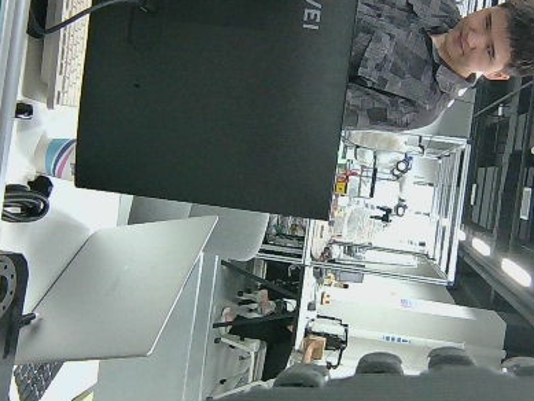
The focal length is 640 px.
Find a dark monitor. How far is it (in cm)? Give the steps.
Position in the image: (227, 24)
Edges: (100, 13), (351, 46)
Size in the image = √((351 − 100)² + (46 − 13)²) = 253 px
Real size ≈ 30.4 cm
Distance from the camera = focal length × real size / size in the image = 640 × 30.4 / 253 = 76.9 cm
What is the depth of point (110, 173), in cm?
79.4
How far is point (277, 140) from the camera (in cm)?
75.9
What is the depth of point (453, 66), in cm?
145.0
